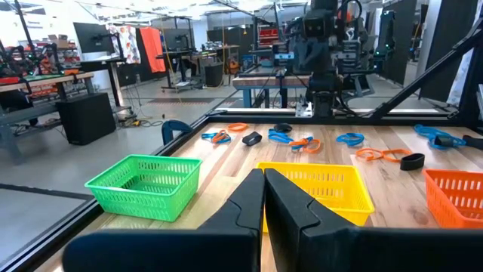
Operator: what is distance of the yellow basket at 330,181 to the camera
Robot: 38 cm
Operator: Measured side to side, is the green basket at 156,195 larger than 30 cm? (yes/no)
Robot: No
